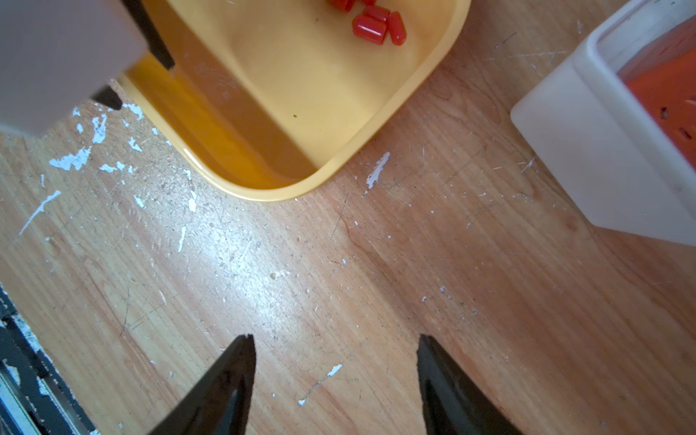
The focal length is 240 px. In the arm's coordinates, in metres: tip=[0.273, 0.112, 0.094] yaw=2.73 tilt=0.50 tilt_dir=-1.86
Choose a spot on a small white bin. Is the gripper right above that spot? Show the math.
Small white bin: pixel (600, 144)
Spot straight below the gripper: (349, 290)
Gap right in the picture ≈ 0.124 m
Gap up in the picture ≈ 0.084 m
Picture right, in the arm's axes = (cos(yaw), sin(yaw)) = (cos(2.73), sin(2.73)) = (-0.916, 0.400)
Picture up, in the arm's axes = (-sin(yaw), cos(yaw)) = (-0.400, -0.916)
Move = gap right × picture right + gap up × picture up = 0.124 × (-0.916, 0.400) + 0.084 × (-0.400, -0.916) = (-0.147, -0.027) m
New position = tip + move = (0.273, 0.112) + (-0.147, -0.027) = (0.126, 0.085) m
Length of the move = √((-0.147)² + (-0.027)²) = 0.149 m
Lined up (within 0.02 m)? 0.149 ≥ 0.02, so no
